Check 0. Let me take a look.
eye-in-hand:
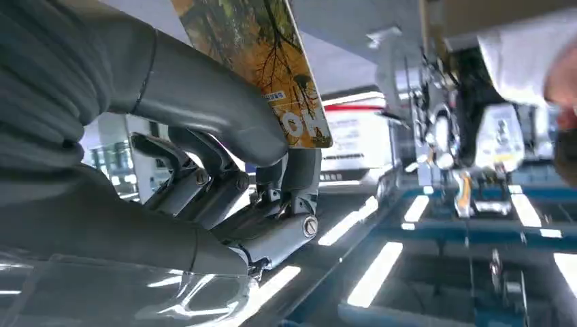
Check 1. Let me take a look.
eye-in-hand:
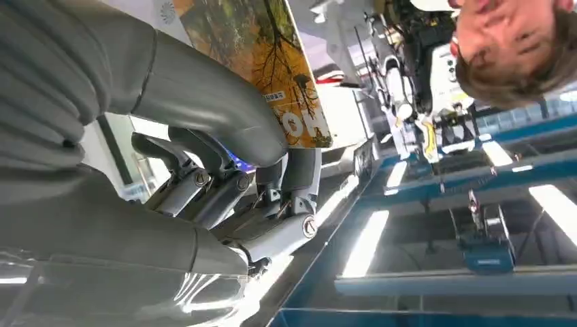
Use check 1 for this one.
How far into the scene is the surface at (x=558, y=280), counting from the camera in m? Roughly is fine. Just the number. 1.8
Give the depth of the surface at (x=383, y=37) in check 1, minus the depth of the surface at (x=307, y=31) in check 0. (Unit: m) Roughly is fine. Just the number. -1.3
